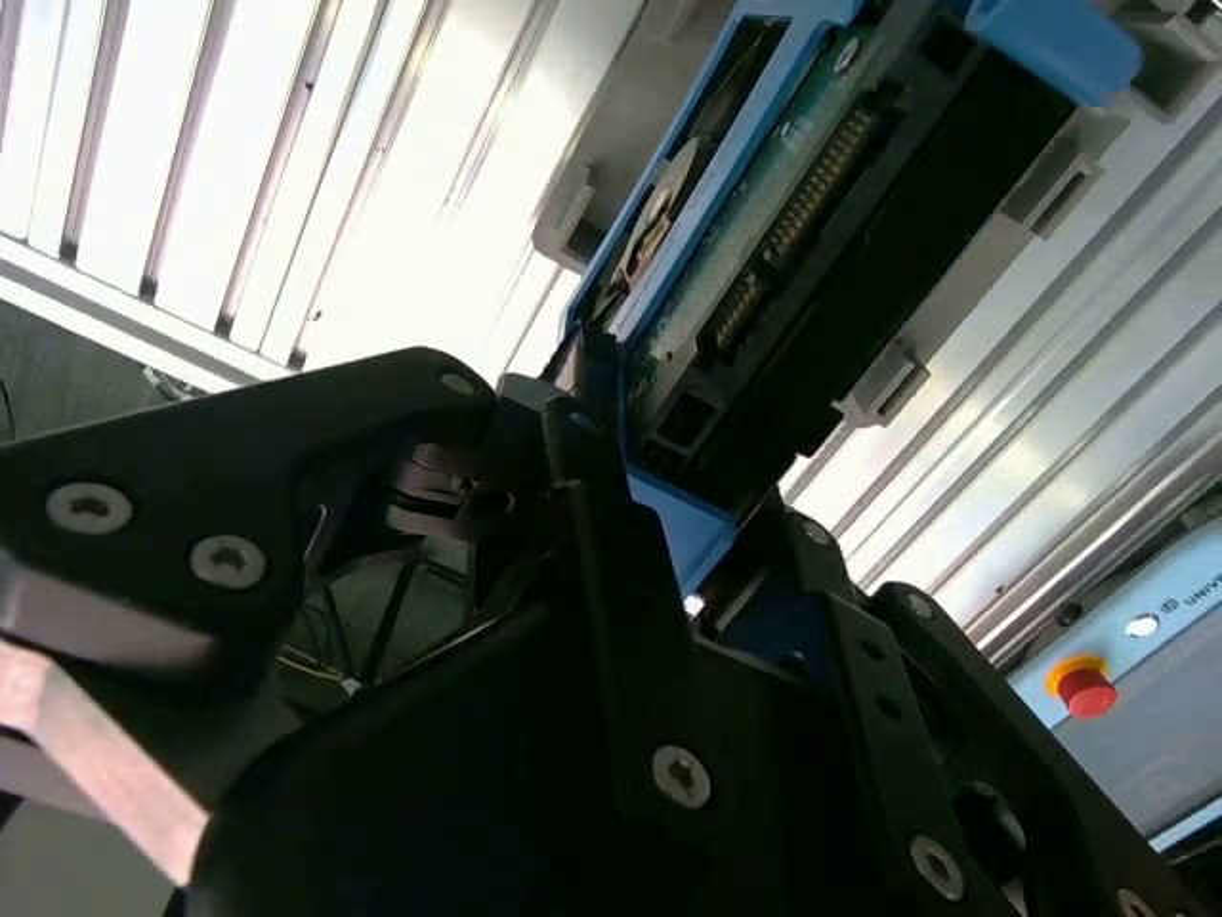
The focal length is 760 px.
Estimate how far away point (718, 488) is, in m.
0.13
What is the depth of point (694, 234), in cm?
13.9
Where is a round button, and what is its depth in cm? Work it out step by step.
Pixel: (1083, 688)
Endpoints: (1073, 668), (1101, 714)
Size in the image = sqrt((1101 - 1073)^2 + (714 - 668)^2) = 54 px
Actual size: about 3.1 cm
Depth = focal length * actual size / size in the image = 760 * 3.1 / 54 = 43.6 cm
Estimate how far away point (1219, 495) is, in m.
0.43
